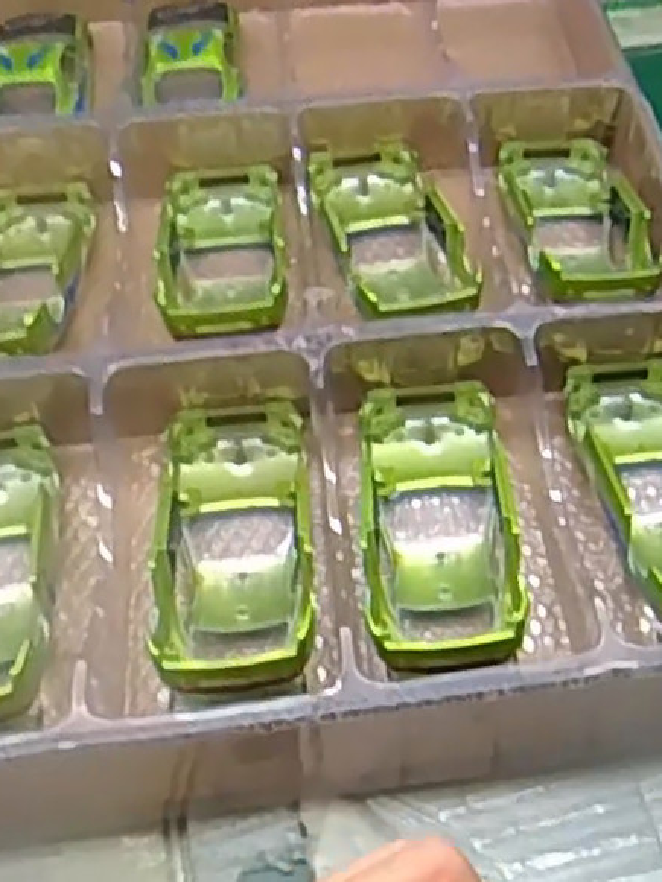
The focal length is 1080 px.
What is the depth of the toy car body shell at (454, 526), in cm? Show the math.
Endpoints: (430, 386), (454, 668)
Physical size ≈ 10.2 cm
Size in pixels = √((454 − 430)² + (668 − 386)²) = 283 px
Depth = focal length × physical size / size in pixels = 1080 × 10.2 / 283 = 38.9 cm
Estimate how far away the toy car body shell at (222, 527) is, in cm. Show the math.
Endpoints: (231, 408), (231, 692)
Physical size ≈ 10.0 cm
Size in pixels = 692 − 408 = 284 px
Depth = focal length × physical size / size in pixels = 1080 × 10.0 / 284 = 38.0 cm
